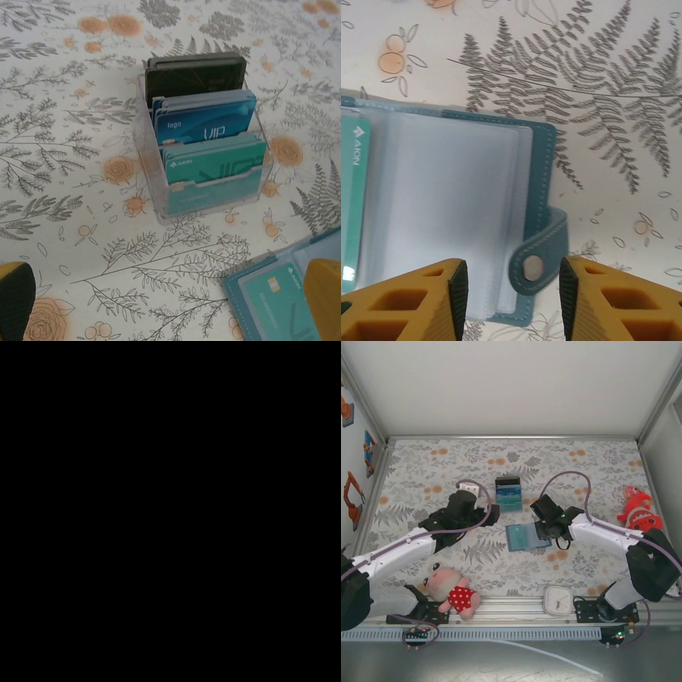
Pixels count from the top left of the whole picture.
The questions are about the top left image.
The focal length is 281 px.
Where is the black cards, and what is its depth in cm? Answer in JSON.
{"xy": [198, 74], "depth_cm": 23.8}
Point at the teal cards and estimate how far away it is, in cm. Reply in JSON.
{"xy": [215, 160], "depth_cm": 23.5}
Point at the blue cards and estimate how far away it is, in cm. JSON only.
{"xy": [208, 121], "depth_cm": 23.9}
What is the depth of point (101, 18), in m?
0.352
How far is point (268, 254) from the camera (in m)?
0.257
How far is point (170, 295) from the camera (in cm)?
22.7
